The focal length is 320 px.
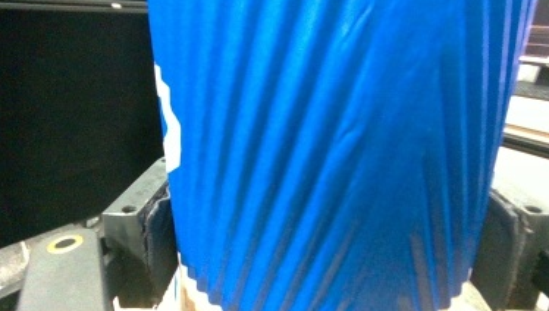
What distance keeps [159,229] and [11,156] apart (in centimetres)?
137.6

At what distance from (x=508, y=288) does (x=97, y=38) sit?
1.34m

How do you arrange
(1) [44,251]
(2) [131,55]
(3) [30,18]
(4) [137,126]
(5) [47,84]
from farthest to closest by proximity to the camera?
1. (4) [137,126]
2. (2) [131,55]
3. (5) [47,84]
4. (3) [30,18]
5. (1) [44,251]

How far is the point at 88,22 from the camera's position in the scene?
110.1 cm

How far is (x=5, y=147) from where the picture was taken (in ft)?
3.63

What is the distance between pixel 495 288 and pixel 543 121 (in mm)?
1325

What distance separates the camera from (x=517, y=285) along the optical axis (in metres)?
0.07

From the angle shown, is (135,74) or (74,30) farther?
(135,74)

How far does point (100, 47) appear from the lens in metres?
1.16

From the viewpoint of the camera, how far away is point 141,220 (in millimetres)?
67

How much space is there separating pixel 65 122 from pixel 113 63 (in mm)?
277

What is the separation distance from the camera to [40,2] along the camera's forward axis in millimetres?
960

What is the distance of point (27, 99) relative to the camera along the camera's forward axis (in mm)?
1085

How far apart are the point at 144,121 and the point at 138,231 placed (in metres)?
1.41

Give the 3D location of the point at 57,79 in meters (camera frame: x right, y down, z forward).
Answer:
(-0.747, -0.262, 1.115)

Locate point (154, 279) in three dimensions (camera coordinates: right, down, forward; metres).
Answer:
(-0.027, 0.028, 0.072)

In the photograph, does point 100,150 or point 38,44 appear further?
point 100,150

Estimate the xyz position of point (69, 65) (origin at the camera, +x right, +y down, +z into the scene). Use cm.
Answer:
(-71.1, -31.5, 112.0)

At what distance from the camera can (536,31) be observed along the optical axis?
1.36 meters

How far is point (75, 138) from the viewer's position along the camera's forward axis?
4.031 ft

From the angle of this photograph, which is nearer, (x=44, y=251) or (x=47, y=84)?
(x=44, y=251)

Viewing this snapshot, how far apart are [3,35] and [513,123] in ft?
5.63

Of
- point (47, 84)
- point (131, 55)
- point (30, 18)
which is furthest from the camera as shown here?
point (131, 55)
